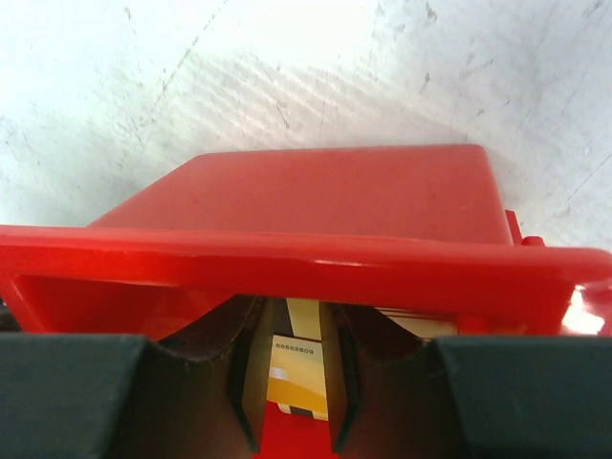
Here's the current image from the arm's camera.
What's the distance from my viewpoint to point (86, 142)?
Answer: Roughly 15.8 centimeters.
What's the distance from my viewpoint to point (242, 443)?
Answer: Roughly 7.5 centimeters.
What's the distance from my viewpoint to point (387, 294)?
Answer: Roughly 6.7 centimeters.
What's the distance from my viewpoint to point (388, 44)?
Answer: Roughly 10.6 centimeters.
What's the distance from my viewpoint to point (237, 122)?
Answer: Roughly 13.3 centimeters.
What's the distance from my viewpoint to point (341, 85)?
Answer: Roughly 11.6 centimeters.
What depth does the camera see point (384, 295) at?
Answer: Point (384, 295) sits about 6.7 centimeters away.
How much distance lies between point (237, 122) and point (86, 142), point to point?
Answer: ~7.4 centimeters
